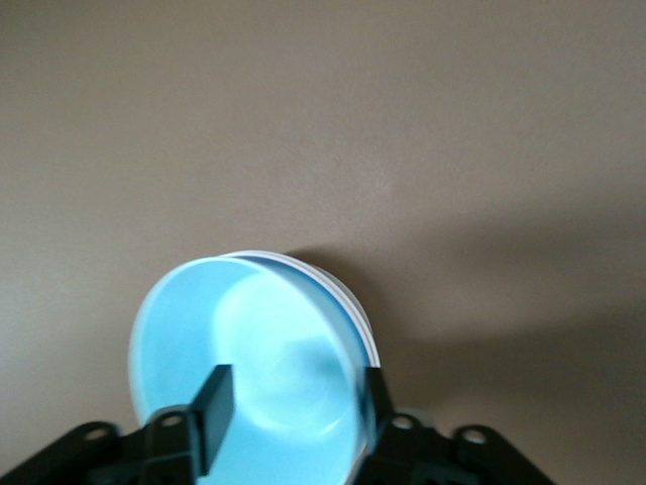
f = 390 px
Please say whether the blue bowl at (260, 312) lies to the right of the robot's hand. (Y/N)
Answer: N
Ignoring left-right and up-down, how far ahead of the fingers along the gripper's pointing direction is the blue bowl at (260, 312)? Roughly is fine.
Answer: About 5 centimetres
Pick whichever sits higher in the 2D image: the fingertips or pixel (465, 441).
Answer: The fingertips
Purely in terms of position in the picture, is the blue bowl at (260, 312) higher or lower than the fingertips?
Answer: Higher
